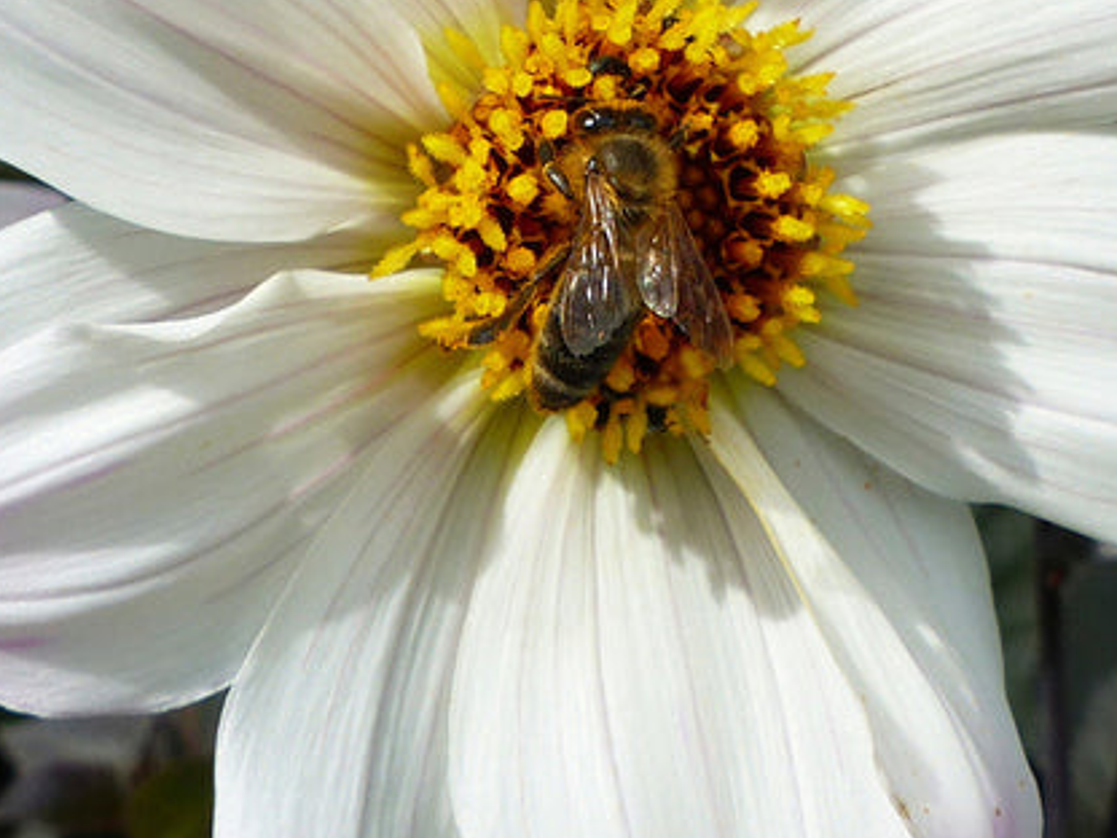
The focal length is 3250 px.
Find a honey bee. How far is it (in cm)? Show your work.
Pixel: (613, 259)
Edges: (575, 404), (643, 111)
Apparent span = √((643 − 575)² + (404 − 111)²) = 301 px
Real span ≈ 1.3 cm
Depth = focal length × real span / apparent span = 3250 × 1.3 / 301 = 14.0 cm
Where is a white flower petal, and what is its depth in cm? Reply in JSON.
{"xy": [683, 801], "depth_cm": 13.7}
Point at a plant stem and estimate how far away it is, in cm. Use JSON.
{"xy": [1053, 683], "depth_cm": 17.6}
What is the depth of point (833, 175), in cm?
14.4
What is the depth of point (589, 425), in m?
0.14
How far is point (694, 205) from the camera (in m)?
0.15
